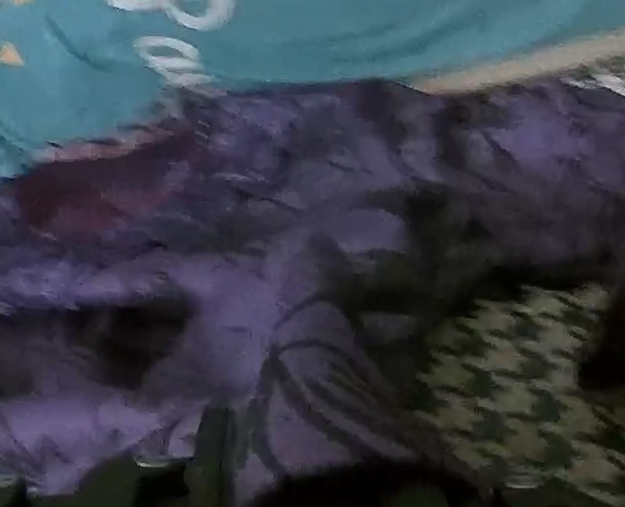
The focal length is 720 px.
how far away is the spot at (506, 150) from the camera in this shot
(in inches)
15.0

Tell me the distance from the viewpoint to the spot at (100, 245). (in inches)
16.2

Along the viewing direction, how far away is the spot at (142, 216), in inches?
17.3

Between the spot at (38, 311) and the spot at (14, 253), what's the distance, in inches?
1.7

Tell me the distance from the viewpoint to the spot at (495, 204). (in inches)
13.7

